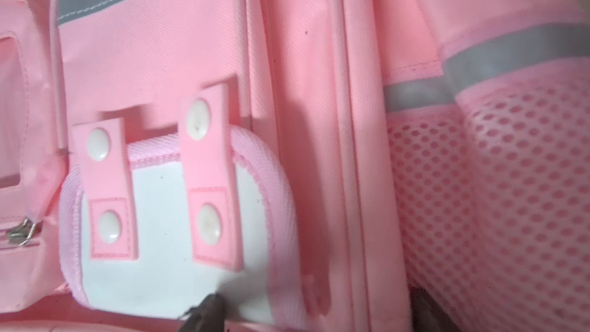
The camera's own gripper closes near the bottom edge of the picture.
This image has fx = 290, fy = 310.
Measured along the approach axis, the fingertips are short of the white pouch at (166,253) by 0.7 inches.
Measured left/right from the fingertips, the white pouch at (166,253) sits 2.1 inches to the left.
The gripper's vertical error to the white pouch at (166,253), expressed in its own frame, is 0.4 inches up.
